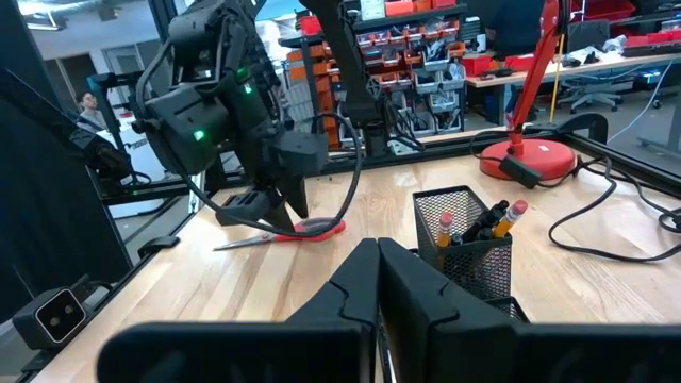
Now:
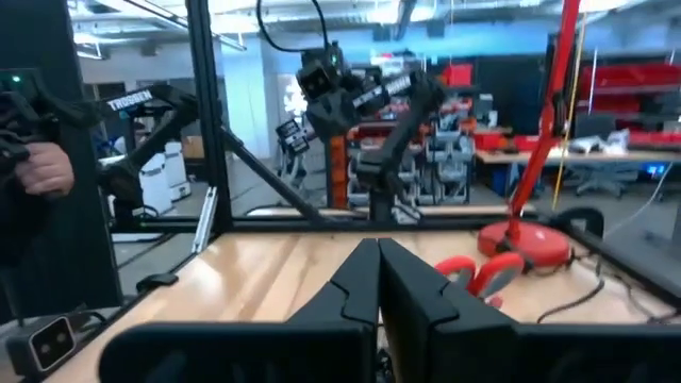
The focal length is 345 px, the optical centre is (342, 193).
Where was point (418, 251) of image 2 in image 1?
[420, 181]
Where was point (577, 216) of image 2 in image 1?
[579, 126]
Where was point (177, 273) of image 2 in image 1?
[177, 235]
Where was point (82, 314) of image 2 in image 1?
[86, 285]
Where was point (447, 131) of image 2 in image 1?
[435, 60]
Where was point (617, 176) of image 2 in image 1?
[612, 87]
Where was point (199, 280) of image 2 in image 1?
[200, 238]
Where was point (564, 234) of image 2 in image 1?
[567, 145]
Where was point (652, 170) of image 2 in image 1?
[648, 76]
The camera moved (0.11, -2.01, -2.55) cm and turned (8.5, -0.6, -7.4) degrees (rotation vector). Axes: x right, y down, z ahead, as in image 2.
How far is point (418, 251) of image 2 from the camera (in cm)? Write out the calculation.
In image 1: (420, 181)
Lens distortion: small
Corrected for the turn = (420, 181) rotated by (-8.5, 0.6, 7.4) degrees = (422, 243)
Disparity in y = 243 - 251 = -8 px, too small to triangulate
Depth ≈ 65.0 cm
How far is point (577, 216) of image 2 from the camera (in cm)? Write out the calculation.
In image 1: (579, 126)
Lens distortion: small
Corrected for the turn = (579, 126) rotated by (-8.5, 0.6, 7.4) degrees = (585, 209)
Disparity in x = 585 - 577 = 8 px, too small to triangulate
Depth ≈ 72.2 cm
